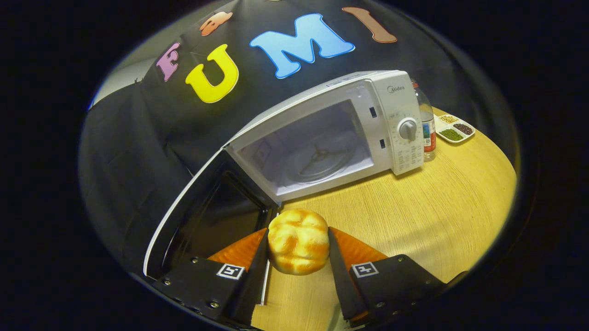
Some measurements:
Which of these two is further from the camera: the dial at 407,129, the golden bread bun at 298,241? the dial
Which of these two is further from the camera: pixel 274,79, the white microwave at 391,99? pixel 274,79
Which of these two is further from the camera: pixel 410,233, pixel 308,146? pixel 308,146
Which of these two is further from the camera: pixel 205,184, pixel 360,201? pixel 360,201
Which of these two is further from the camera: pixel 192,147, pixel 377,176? pixel 192,147
